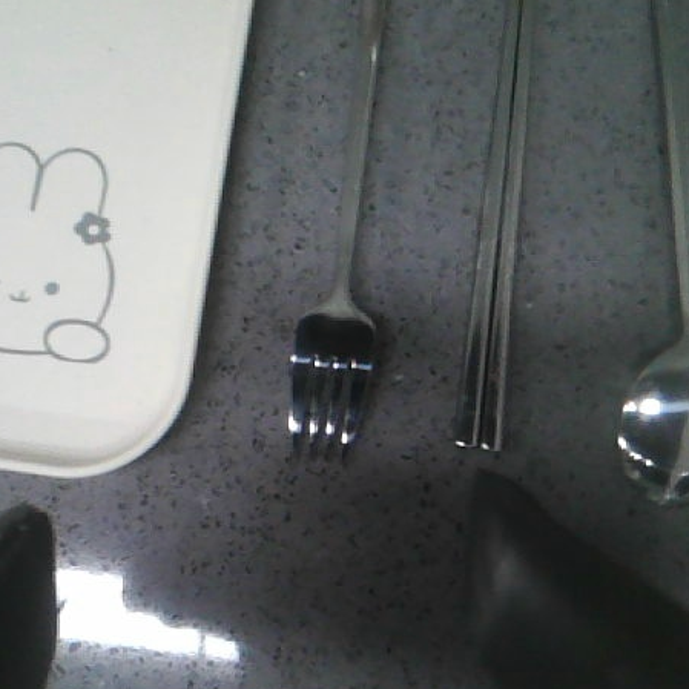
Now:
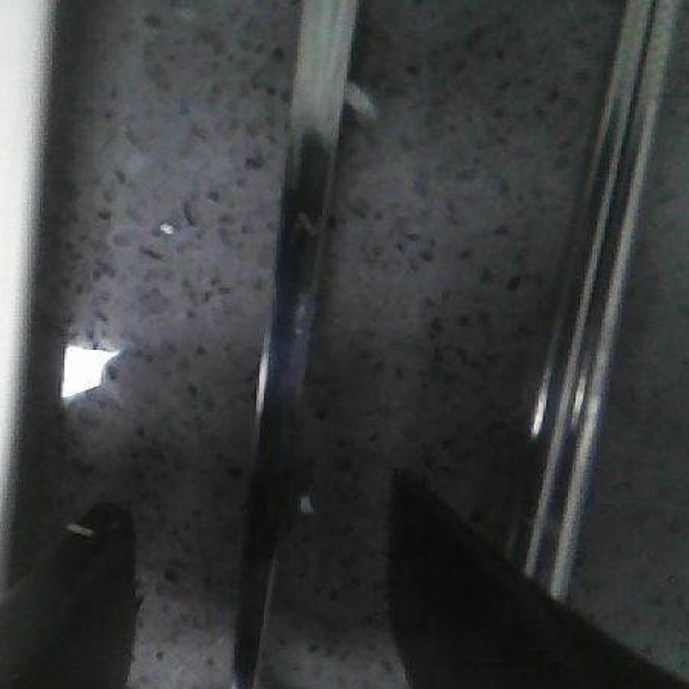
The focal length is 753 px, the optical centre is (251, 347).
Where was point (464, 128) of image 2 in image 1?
[440, 26]
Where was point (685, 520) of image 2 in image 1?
[581, 211]
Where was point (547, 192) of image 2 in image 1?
[484, 52]
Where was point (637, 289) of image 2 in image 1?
[535, 95]
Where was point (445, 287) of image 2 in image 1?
[438, 95]
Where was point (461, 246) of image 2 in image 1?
[444, 76]
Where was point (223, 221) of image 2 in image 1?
[326, 67]
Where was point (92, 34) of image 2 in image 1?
out of view
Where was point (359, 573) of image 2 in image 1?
[402, 241]
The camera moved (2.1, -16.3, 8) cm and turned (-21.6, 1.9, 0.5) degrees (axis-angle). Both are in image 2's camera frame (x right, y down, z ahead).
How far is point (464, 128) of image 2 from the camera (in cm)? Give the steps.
Match in image 1: (440, 26)
Lens distortion: small
Without the rotation = (440, 26) rotated by (21.6, -1.9, -0.5) degrees = (459, -394)
Shift in y = -394 - 128 = -522 px
Pixels from centre = -394 - 347 = -741 px
Depth = (focal length · move down - pixels from centre · move ahead) / shift = (753 · (-16.3) - (-741) · 8) / (-522) = (-12273.9 - (-5928)) / (-522) = -6345.9 / (-522) = 12.2 cm
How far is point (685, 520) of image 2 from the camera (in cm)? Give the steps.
Match in image 1: (581, 211)
Lens distortion: small
Without the rotation = (581, 211) rotated by (21.6, -1.9, -0.5) degrees = (598, -119)
Shift in y = -119 - 520 = -639 px
Pixels from centre = -119 - 347 = -466 px
Depth = (focal length · move down - pixels from centre · move ahead) / shift = (753 · (-16.3) - (-466) · 8) / (-639) = (-12273.9 - (-3728)) / (-639) = -8545.9 / (-639) = 13.4 cm
